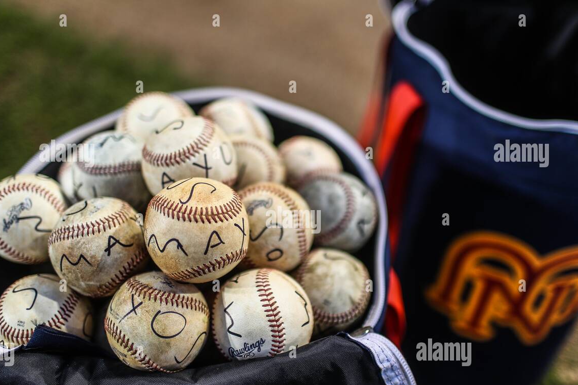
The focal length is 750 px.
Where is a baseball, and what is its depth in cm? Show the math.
Location: (157, 323)
Endpoints: (105, 316), (207, 330)
Size in the image = √((207 − 105)² + (330 − 316)²) = 103 px
Real size ≈ 7.1 cm
Depth = focal length × real size ÷ size in the image = 750 × 7.1 ÷ 103 = 51.7 cm
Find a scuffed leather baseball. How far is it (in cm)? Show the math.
Location: (196, 229)
Endpoints: (145, 219), (248, 241)
Size in the image = √((248 − 145)² + (241 − 219)²) = 105 px
Real size ≈ 7.4 cm
Depth = focal length × real size ÷ size in the image = 750 × 7.4 ÷ 105 = 52.9 cm
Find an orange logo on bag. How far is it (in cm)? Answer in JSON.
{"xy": [505, 280], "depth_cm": 66.7}
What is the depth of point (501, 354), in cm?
74.3
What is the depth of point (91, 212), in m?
0.539
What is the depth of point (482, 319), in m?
0.707
